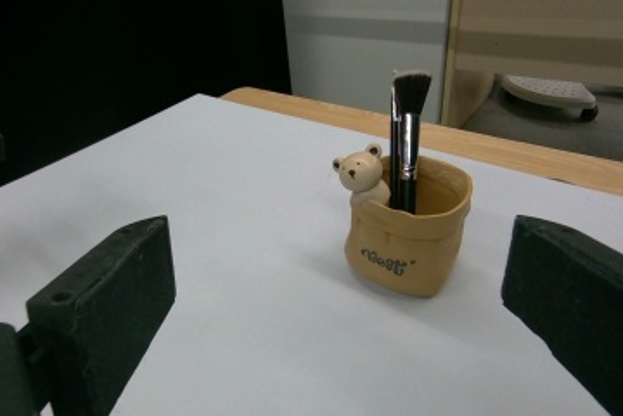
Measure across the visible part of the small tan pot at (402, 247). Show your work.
Actual size ≈ 7.2 cm
Edge pixels: (352, 209), (461, 236)
Size in pixels = √((461 - 352)² + (236 - 209)²) = 112 px
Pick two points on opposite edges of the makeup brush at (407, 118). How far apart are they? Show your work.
Actual size ≈ 8.3 cm
Edge pixels: (399, 191), (413, 71)
Size in pixels = √((413 - 399)² + (191 - 71)²) = 121 px
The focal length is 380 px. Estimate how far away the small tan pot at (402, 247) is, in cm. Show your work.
Distance from the camera = focal length · actual size / size in pixels = 380 · 7.2 / 112 = 24.4 cm
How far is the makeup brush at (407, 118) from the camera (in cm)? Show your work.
Distance from the camera = focal length · actual size / size in pixels = 380 · 8.3 / 121 = 26.1 cm
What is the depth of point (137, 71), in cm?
131.3
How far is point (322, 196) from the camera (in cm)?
37.8
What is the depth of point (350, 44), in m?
1.532
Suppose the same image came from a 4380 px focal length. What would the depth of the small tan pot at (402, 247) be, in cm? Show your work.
Distance from the camera = focal length · actual size / size in pixels = 4380 · 7.2 / 112 = 281.6 cm
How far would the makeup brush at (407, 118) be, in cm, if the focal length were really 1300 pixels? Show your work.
Distance from the camera = focal length · actual size / size in pixels = 1300 · 8.3 / 121 = 89.2 cm
